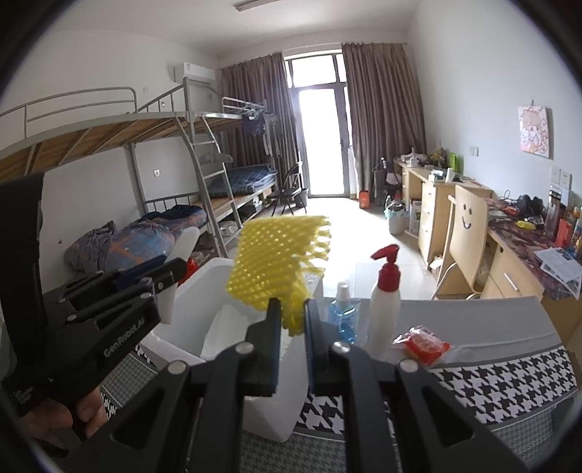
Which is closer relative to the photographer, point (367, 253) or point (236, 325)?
point (236, 325)

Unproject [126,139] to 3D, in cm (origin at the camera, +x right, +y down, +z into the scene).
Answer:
(-163.3, -107.4, 154.7)

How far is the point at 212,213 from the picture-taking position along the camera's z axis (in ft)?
5.714

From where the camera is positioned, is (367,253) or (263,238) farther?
(367,253)

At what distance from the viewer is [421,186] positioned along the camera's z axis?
2.084 m

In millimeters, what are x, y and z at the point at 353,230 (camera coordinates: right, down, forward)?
(735, -212, 2567)

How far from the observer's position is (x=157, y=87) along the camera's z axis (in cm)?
198.5

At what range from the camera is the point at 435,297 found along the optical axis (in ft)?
4.380

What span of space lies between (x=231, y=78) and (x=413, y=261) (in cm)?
407.2

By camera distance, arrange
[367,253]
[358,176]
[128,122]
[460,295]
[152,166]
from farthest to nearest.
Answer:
[358,176]
[152,166]
[367,253]
[460,295]
[128,122]

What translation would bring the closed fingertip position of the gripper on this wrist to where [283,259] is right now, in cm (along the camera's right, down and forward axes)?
(-0.7, -2.9, 2.0)

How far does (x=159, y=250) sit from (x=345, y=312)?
1.278m

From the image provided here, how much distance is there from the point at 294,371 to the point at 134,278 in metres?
0.168

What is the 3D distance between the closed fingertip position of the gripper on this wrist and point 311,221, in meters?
0.063

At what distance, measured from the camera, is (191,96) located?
2633 millimetres

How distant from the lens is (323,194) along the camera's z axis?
12.666 feet

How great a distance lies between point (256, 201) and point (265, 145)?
0.885 m

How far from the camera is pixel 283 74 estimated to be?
9.399 feet

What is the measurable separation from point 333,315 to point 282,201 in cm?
339.6

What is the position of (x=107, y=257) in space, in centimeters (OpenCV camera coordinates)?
(-110.2, 5.6, 99.7)

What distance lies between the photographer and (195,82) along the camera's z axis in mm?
2545

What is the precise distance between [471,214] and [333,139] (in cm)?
308.0

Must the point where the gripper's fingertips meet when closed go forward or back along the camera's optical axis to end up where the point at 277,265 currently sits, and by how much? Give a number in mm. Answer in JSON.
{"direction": "forward", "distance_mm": 21}

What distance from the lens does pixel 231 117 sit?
2.209 meters

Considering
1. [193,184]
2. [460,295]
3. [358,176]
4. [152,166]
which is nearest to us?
[460,295]

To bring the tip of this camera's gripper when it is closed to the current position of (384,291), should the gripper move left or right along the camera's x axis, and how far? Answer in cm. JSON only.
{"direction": "right", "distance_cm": 10.7}

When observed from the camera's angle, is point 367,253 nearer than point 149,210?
Yes
